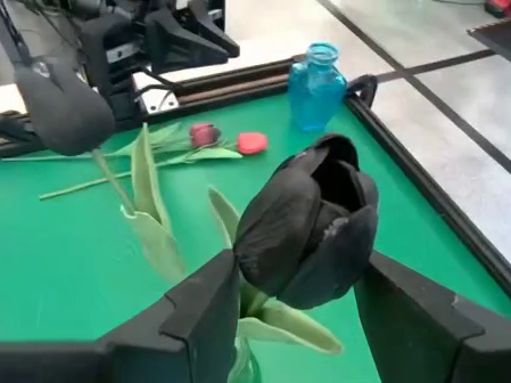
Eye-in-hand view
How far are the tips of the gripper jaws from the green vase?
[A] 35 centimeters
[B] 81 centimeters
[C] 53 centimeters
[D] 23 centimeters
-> D
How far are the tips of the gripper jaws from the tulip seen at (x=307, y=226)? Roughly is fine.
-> 2 centimeters.
